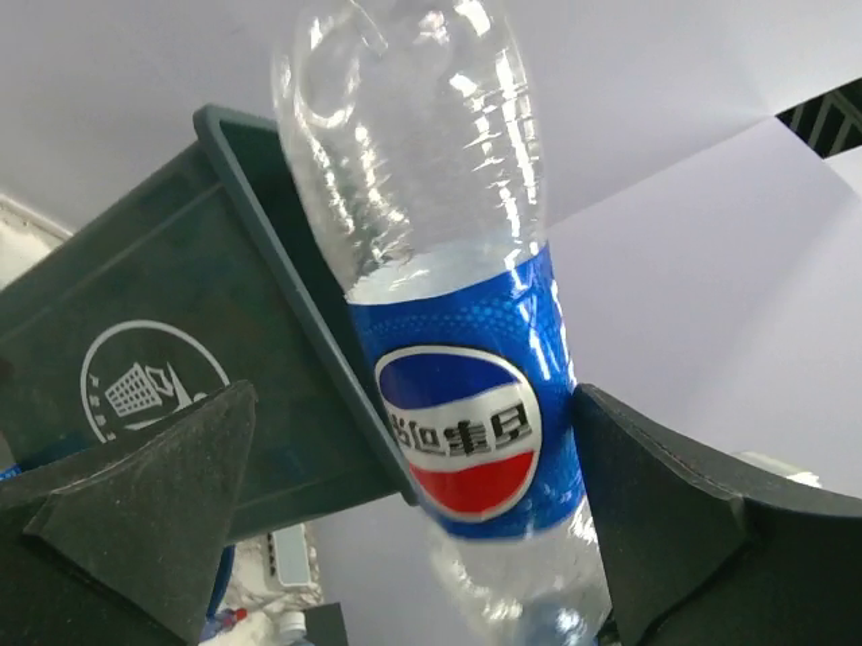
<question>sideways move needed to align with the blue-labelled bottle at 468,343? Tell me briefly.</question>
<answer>About 1.5 centimeters to the right, I think.</answer>
